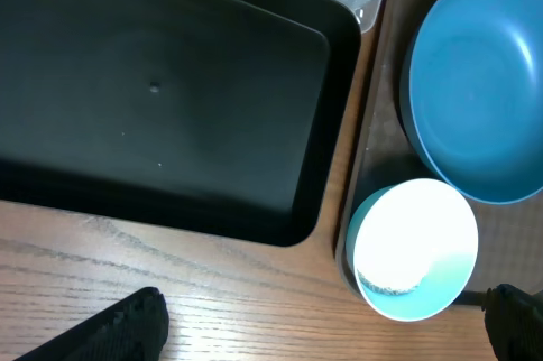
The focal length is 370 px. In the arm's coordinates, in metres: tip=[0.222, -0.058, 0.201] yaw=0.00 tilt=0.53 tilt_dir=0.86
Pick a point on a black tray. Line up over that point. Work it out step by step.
Black tray: pixel (157, 82)
Going straight down, the gripper lands at: (227, 203)
Gap right in the picture: about -0.050 m
Gap up in the picture: about 0.090 m
Picture right, in the arm's axes = (cos(yaw), sin(yaw)) = (cos(0.00), sin(0.00)) = (1.000, 0.000)
Picture up, in the arm's axes = (-sin(yaw), cos(yaw)) = (0.000, 1.000)
Move = gap right * picture right + gap up * picture up = -0.050 * (1.000, 0.000) + 0.090 * (0.000, 1.000) = (-0.050, 0.090) m
New position = tip + move = (0.222, -0.058) + (-0.050, 0.090) = (0.172, 0.032) m
Distance to move = sqrt((-0.050)^2 + 0.090^2) = 0.103 m
Already lined up (within 0.02 m)? 0.103 >= 0.02, so no
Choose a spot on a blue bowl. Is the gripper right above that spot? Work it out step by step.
Blue bowl: pixel (494, 84)
Going straight down, the gripper lands at: (227, 203)
Gap right in the picture: about 0.259 m
Gap up in the picture: about 0.112 m
Picture right, in the arm's axes = (cos(yaw), sin(yaw)) = (cos(0.00), sin(0.00)) = (1.000, 0.000)
Picture up, in the arm's axes = (-sin(yaw), cos(yaw)) = (0.000, 1.000)
Move = gap right * picture right + gap up * picture up = 0.259 * (1.000, 0.000) + 0.112 * (0.000, 1.000) = (0.259, 0.112) m
New position = tip + move = (0.222, -0.058) + (0.259, 0.112) = (0.481, 0.054) m
Distance to move = sqrt(0.259^2 + 0.112^2) = 0.282 m
Lined up (within 0.02 m)? 0.282 >= 0.02, so no
